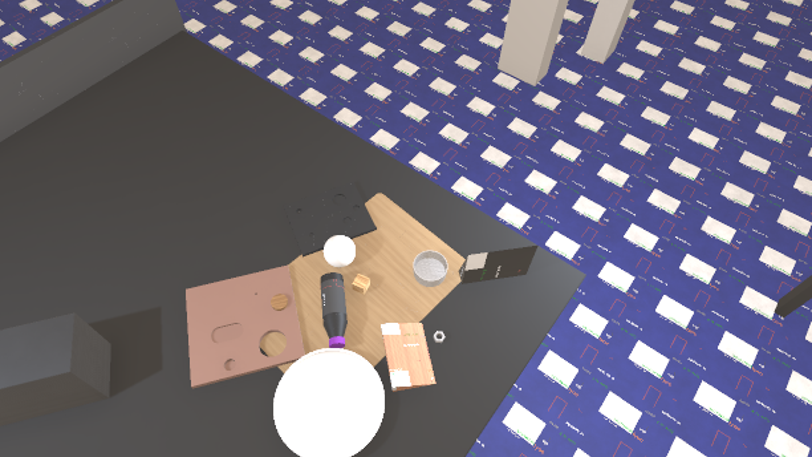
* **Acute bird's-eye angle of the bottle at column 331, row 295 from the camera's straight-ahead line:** 10°
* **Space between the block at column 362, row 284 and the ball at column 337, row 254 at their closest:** 29 mm
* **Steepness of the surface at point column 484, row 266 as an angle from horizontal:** 90°
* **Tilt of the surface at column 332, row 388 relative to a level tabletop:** 0°
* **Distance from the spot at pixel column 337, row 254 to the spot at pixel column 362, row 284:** 79 mm
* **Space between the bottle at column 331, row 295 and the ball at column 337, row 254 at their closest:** 21 mm
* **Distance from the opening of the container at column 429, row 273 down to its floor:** 25 mm
